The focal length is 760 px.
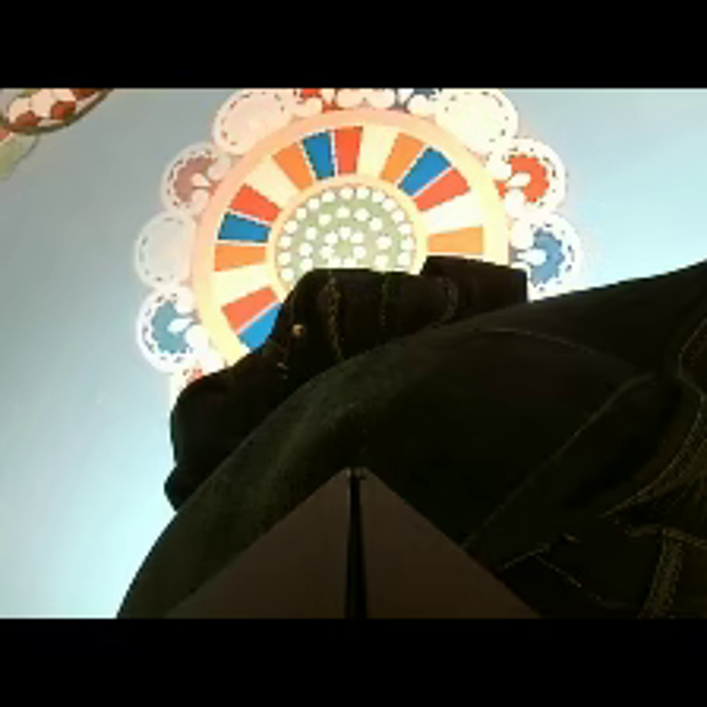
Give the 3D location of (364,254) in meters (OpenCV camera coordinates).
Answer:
(0.023, -0.074, 0.498)

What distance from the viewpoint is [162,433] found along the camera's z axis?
49.4 centimetres

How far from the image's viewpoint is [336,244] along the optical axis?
0.503m

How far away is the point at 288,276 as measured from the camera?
0.505 meters

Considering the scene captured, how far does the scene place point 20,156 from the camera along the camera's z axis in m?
0.582

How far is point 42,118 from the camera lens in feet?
1.927

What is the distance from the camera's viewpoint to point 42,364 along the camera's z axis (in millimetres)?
527

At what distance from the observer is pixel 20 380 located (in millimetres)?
527

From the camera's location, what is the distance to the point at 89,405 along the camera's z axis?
0.511 meters

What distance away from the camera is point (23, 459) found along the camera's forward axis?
0.510m

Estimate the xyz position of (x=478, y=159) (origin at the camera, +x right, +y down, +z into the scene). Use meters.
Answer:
(0.097, -0.135, 0.493)
